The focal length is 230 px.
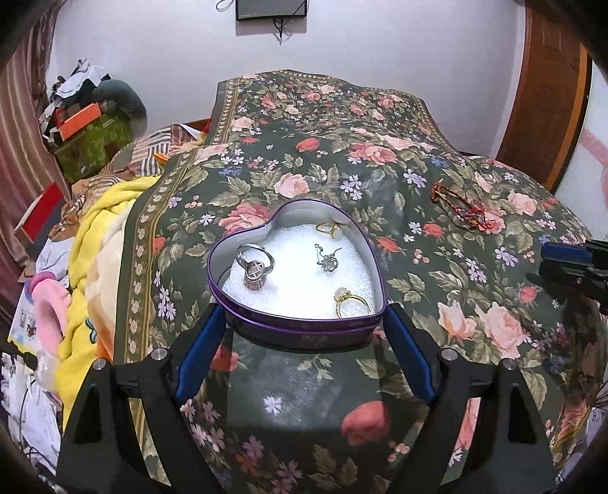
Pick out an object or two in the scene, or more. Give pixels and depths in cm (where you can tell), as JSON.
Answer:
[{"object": "yellow blanket", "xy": [95, 243]}, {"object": "purple heart-shaped tin", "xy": [304, 336], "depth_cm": 11.1}, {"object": "small silver pendant", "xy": [327, 261], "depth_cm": 14.0}, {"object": "wooden door", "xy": [547, 95]}, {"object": "silver ring", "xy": [255, 267]}]

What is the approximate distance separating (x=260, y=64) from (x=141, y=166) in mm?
961

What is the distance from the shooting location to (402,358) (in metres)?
0.09

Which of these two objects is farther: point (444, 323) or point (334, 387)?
point (444, 323)

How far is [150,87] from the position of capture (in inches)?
39.80

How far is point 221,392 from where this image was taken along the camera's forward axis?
107mm

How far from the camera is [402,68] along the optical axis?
1.14 m

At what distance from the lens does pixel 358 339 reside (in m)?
0.12

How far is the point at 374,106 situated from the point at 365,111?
0.07m

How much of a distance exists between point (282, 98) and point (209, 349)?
68.0cm

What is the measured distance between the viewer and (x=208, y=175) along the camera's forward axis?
0.24 metres

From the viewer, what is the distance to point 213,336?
96 millimetres

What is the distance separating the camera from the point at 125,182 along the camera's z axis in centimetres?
31.0

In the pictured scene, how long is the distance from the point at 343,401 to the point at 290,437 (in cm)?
3.4

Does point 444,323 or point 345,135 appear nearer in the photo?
point 444,323

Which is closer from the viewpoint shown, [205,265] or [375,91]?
[205,265]

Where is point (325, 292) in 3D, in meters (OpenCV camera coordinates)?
(0.011, 0.026, 0.127)

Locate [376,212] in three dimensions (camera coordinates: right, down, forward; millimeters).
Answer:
(66, -30, 208)
